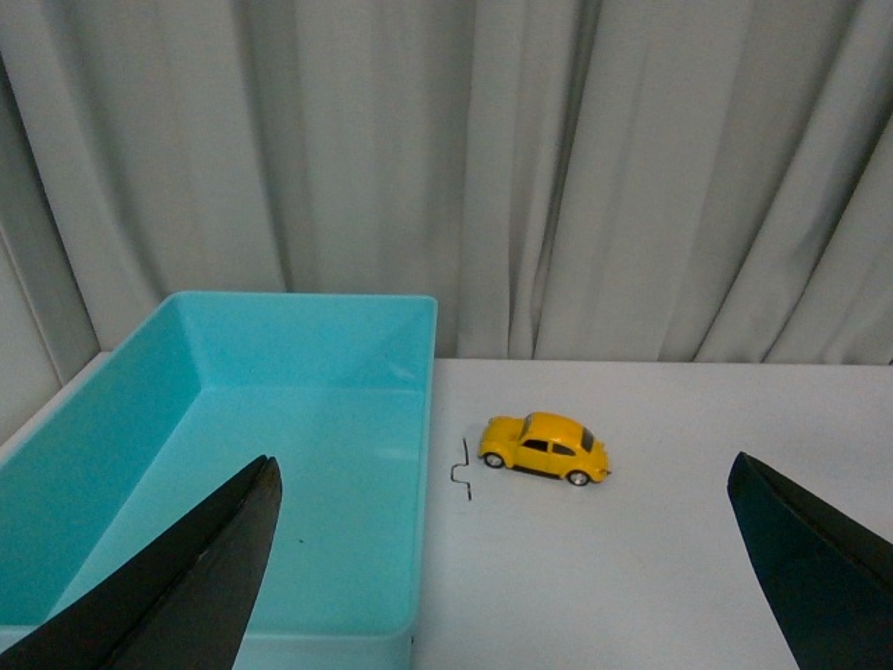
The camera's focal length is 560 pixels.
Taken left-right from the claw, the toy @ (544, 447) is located 7.1 centimeters right.
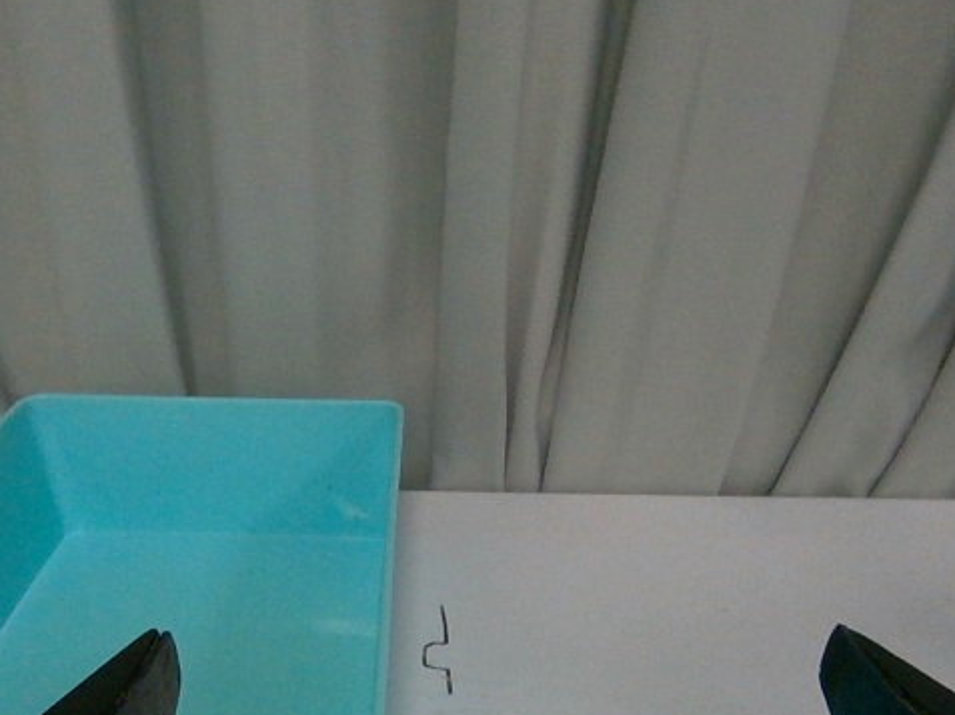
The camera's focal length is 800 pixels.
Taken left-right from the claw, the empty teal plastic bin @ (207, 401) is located 14.0 centimeters left.
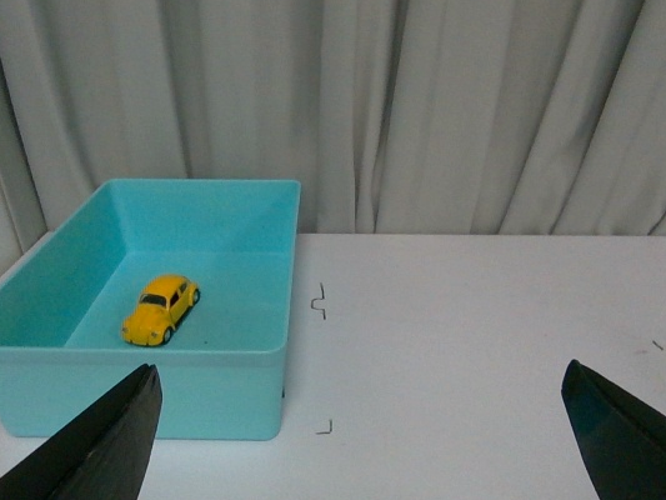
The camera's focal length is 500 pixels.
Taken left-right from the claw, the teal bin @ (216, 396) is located 7.5 centimeters left.
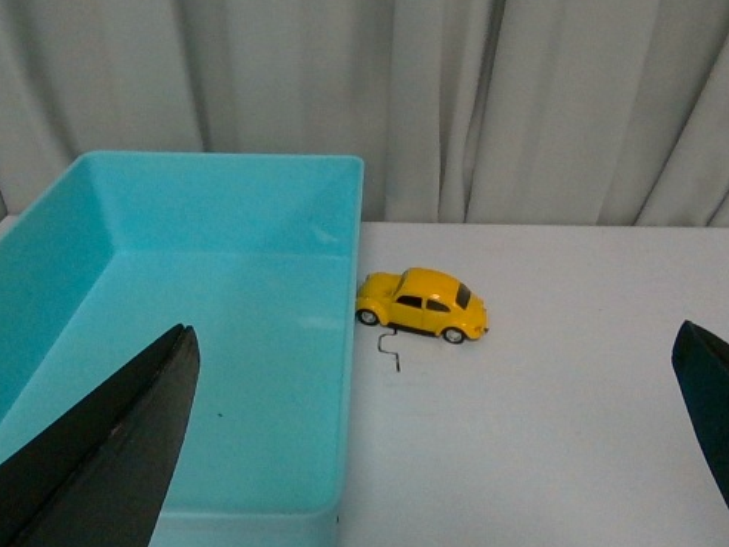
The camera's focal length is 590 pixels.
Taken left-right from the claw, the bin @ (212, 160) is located 14.7 centimeters left.
